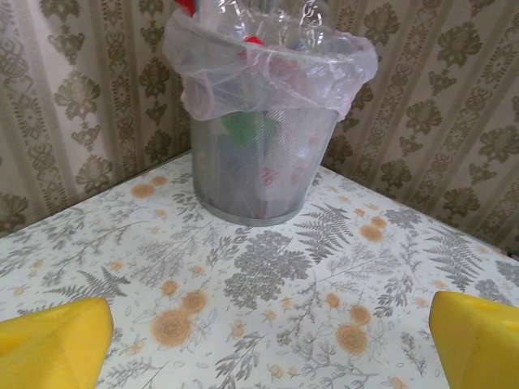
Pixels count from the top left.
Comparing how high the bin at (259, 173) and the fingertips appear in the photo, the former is higher.
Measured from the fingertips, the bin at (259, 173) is 0.370 m away.
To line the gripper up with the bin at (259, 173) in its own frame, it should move 0.007 m to the left and 0.100 m down.
